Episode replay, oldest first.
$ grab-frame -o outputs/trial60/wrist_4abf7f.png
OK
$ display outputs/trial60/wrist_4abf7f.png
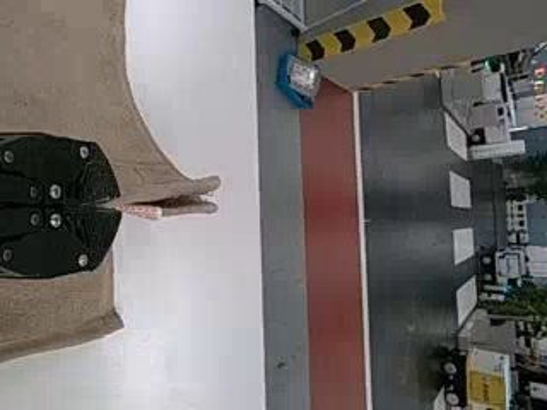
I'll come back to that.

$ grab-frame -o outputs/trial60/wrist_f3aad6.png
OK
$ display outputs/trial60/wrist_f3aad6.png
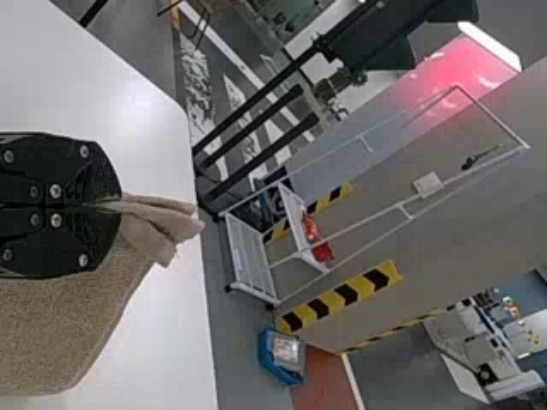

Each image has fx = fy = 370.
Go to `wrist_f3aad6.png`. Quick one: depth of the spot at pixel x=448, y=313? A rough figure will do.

~6.3 m

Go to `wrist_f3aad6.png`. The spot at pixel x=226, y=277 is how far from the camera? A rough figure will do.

~2.2 m

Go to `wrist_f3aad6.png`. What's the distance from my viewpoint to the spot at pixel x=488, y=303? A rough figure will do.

~10.3 m

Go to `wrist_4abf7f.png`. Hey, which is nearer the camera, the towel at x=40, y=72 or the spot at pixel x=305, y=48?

the towel at x=40, y=72

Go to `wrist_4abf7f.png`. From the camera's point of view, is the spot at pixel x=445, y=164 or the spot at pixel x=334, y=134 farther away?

the spot at pixel x=445, y=164

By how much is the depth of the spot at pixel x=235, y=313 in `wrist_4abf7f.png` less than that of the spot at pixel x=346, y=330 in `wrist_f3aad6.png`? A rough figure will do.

2.0 m

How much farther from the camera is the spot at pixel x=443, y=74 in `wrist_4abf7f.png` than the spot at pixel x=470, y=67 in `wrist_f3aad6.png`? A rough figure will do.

3.7 m

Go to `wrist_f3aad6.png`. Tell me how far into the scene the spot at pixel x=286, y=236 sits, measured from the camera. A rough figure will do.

~2.5 m

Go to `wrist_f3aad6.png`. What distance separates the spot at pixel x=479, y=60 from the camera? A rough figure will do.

~2.3 m

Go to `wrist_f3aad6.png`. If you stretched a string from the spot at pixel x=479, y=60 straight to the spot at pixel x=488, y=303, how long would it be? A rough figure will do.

~9.8 m

